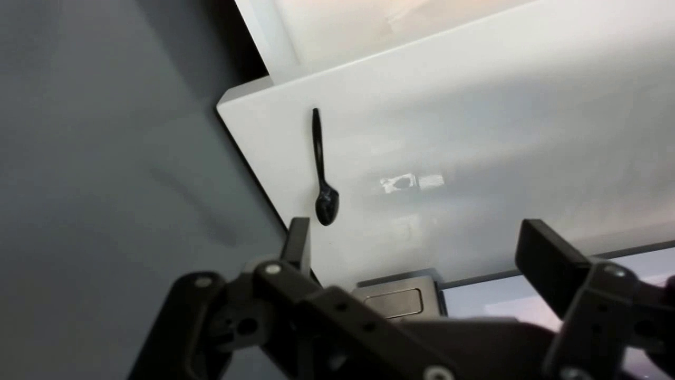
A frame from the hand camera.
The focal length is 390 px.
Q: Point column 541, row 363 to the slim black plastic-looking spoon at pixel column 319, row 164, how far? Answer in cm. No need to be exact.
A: About 32 cm.
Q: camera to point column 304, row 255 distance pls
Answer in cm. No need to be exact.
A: About 13 cm.
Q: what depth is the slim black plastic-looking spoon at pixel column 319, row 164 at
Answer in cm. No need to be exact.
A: About 39 cm.
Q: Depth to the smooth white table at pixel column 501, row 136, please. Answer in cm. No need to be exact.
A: About 37 cm.
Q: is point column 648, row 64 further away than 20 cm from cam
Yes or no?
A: Yes.
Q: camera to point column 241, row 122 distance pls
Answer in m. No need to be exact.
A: About 0.37 m.
